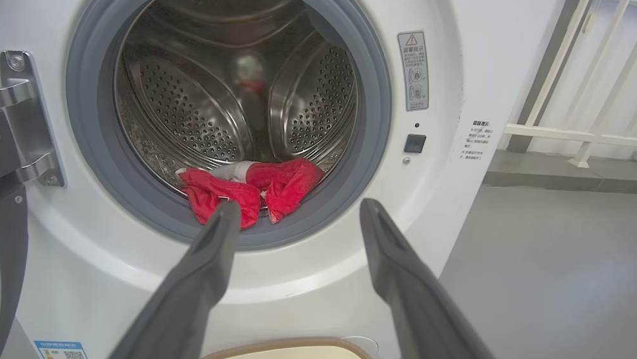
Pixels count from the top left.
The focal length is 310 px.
Q: Tell me the distance between the camera and the surface at (21, 220). (Unit: mm)
A: 274 mm.
Q: Please report the distance between the lens and the surface at (519, 297). (Unit: mm)
A: 812 mm.
Q: Need depth of the surface at (613, 170) from the camera. (Unit: mm)
A: 1468 mm.
Q: What's the distance between the surface at (483, 252) and the surface at (21, 220)? (Unit: mm)
A: 1032 mm.
